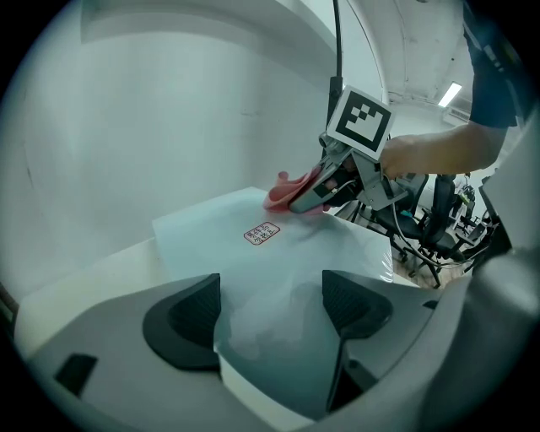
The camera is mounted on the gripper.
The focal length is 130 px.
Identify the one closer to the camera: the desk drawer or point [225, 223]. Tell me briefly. I can't tell, because I don't see any desk drawer.
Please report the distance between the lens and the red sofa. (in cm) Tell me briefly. I'd need a view that shows the red sofa, and this one doesn't.
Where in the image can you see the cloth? [283, 192]
